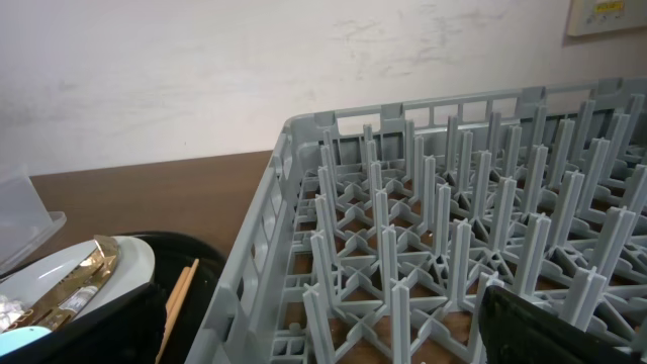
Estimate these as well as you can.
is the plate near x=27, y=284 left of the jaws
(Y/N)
Y

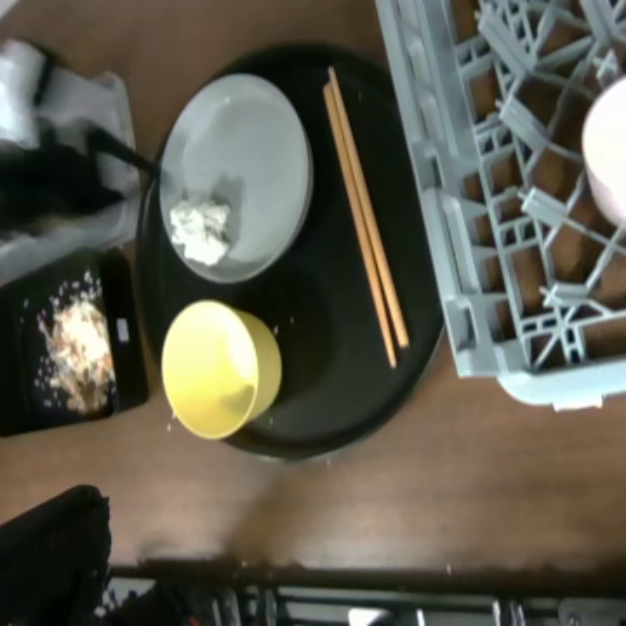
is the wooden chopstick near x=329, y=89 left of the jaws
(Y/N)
Y

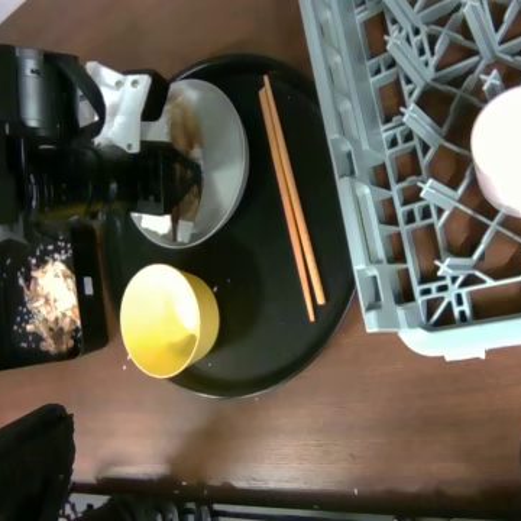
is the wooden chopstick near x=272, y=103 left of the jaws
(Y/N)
Y

